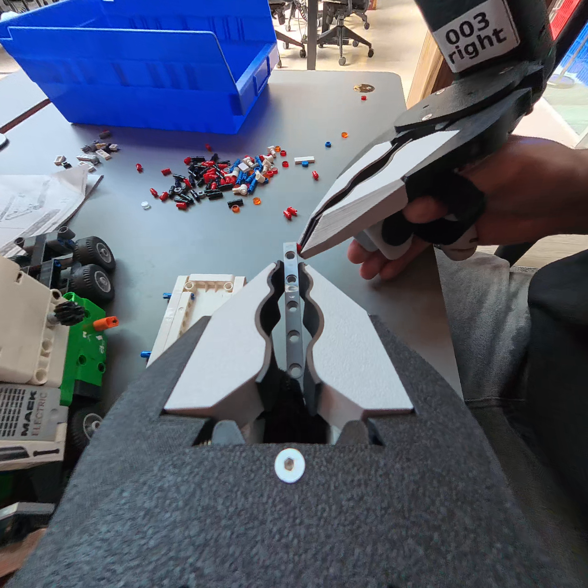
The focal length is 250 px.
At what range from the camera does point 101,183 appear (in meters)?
0.289

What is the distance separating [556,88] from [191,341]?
11.272 ft

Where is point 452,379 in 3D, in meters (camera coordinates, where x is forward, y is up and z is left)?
(0.163, -0.057, -0.105)

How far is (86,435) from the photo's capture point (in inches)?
5.18

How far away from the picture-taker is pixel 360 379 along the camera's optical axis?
0.072m

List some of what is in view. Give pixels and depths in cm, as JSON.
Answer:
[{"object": "red pin", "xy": [299, 247], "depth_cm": 15.0}, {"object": "blue bin", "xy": [149, 60], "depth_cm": 27.9}]

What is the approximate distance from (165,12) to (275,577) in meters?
0.633

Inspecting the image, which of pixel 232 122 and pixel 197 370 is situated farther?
pixel 232 122

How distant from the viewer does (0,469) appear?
0.311ft

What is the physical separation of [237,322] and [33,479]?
10.8 cm

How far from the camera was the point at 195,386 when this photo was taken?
0.228ft

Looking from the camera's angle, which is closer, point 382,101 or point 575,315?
point 575,315

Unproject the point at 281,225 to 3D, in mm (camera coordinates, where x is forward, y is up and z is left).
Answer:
(245, 68, 12)

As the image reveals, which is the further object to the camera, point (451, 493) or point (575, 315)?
point (575, 315)

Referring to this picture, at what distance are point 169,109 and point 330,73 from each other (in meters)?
0.306

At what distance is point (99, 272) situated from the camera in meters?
0.195

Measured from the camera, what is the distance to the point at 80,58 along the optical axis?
29.0 cm

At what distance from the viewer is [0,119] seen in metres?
0.385
